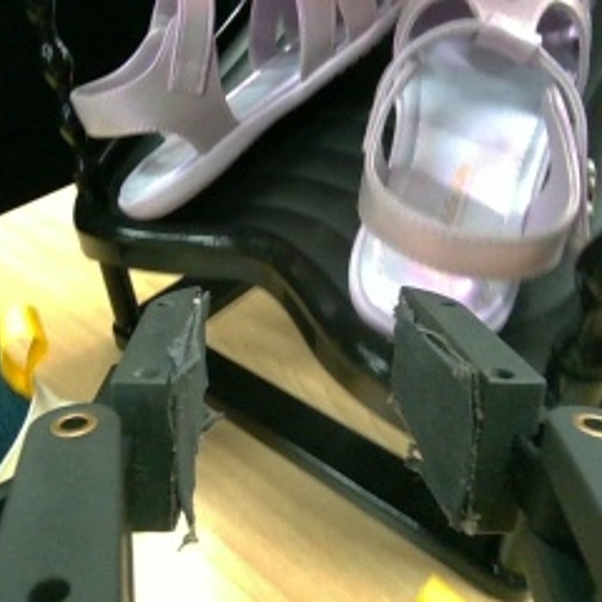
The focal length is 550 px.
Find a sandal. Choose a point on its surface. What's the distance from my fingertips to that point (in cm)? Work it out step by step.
Where the fingertips would meet: at (297, 331), depth ≈ 11.2 cm
Sandal: at (472, 196), depth ≈ 18.3 cm
Ahead = object depth − fingertip depth = 18.3 − 11.2 = 7.1 cm
Right of the fingertips ≈ 6.4 cm
Down from the fingertips ≈ -4.1 cm
Total distance = √(ahead² + right² + down²) = √(7.1² + 6.4² + (-4.1)²) = 10.4 cm
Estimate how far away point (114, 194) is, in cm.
28.7
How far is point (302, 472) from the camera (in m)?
0.267
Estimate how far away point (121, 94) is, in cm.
21.1
